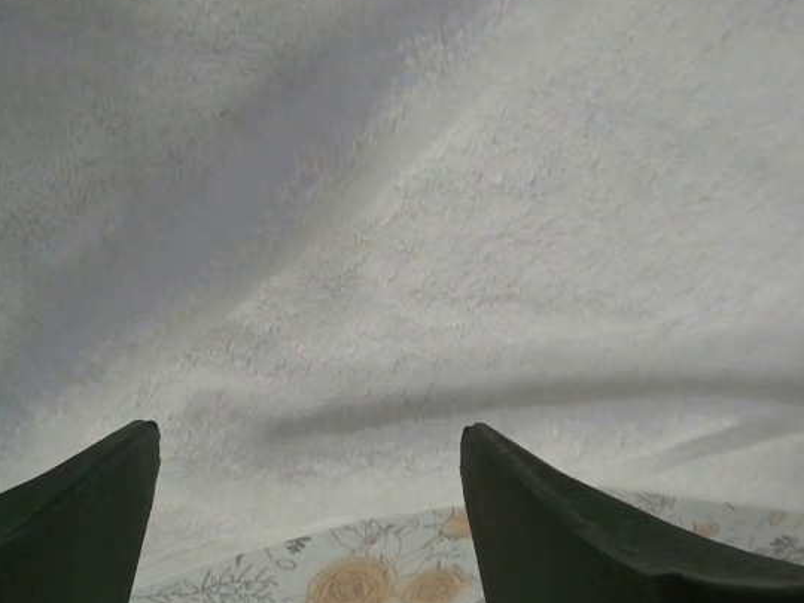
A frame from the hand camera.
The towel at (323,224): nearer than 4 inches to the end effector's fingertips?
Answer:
Yes
